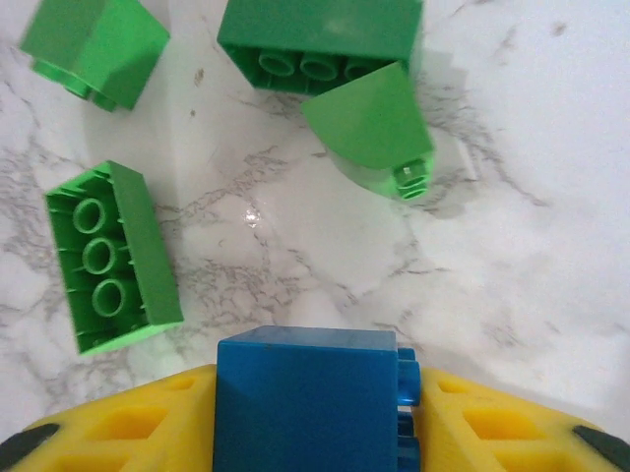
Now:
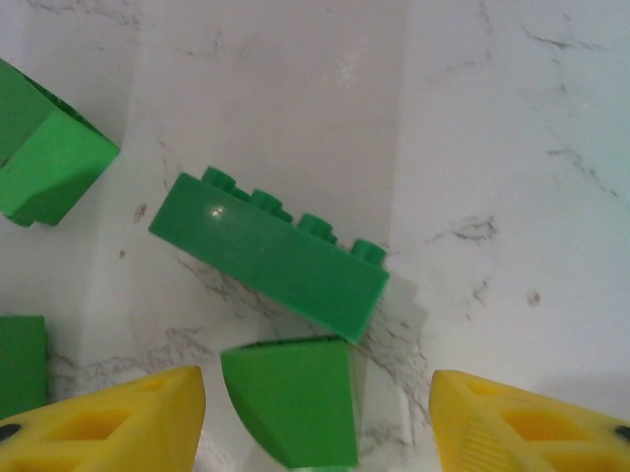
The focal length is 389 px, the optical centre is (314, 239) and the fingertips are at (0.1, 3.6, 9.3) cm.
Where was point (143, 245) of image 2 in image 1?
[208, 100]
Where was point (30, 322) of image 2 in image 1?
[133, 174]
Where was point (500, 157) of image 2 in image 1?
out of view
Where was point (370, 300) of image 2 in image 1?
[414, 17]
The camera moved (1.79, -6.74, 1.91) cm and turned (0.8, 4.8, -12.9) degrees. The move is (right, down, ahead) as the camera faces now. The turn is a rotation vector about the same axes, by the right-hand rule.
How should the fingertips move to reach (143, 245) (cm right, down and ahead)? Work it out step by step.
In image 1: (208, 100)
Lens distortion: small
Without the rotation = (208, 100) rotated by (-0.8, -4.8, 12.9) degrees = (207, 79)
Parallax in y = 79 − 245 = -166 px
Pixels from centre = 79 − 239 = -160 px
Depth = (focal length × move down − pixels from centre × move ahead) / parallax = (389 × (-6.74) − (-160) × 1.91) / (-166) = (-2621.86 − (-305.6)) / (-166) = -2316.26 / (-166) = 14.0 cm
Right of the camera = (x − centre x) × depth / focal length = (143 − 314) × 14.0 / 389 = -6.2 cm
Down from the camera = (y − centre y) × depth / focal length = (245 − 239) × 14.0 / 389 = 0.2 cm
Offset = (right, down, depth) − fingertips = (-6.2, 0.2, 14.0) − (0.1, 3.6, 9.3) = (-6.3, -3.4, 4.7) cm
Is that point where the fingertips would close? no
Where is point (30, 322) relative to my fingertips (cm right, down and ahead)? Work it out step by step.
In image 1: (133, 174)
Lens distortion: small
Without the rotation = (133, 174) rotated by (-0.8, -4.8, 12.9) degrees = (112, 133)
Parallax in y = 133 − 322 = -189 px
Pixels from centre = 133 − 239 = -106 px
Depth = (focal length × move down − pixels from centre × move ahead) / parallax = (389 × (-6.74) − (-106) × 1.91) / (-189) = (-2621.86 − (-202.46)) / (-189) = -2419.4 / (-189) = 12.8 cm
Right of the camera ≈ -9.5 cm
Down from the camera ≈ 2.8 cm
Offset = (right, down, depth) − fingertips = (-9.5, 2.8, 12.8) − (0.1, 3.6, 9.3) = (-9.6, -0.8, 3.5) cm
Is that point where the fingertips would close? no
